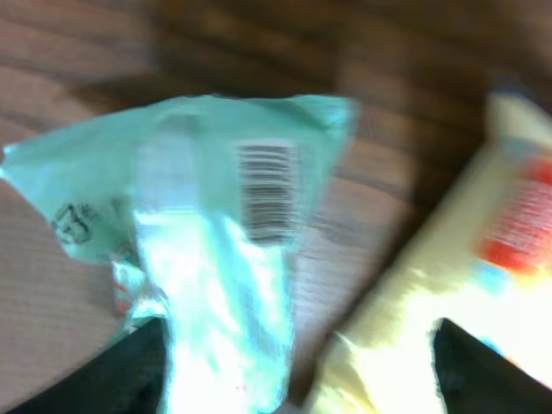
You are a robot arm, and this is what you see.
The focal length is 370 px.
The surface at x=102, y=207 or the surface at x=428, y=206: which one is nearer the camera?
The surface at x=102, y=207 and the surface at x=428, y=206 differ in depth, and the closer of them is the surface at x=102, y=207.
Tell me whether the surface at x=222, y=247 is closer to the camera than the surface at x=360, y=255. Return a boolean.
true
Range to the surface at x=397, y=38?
The range from the camera to the surface at x=397, y=38 is 10.1 centimetres.
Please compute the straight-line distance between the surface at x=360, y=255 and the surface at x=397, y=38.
The straight-line distance between the surface at x=360, y=255 and the surface at x=397, y=38 is 7.0 centimetres.
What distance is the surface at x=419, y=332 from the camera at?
From where the picture was taken, the surface at x=419, y=332 is about 10.7 centimetres away.
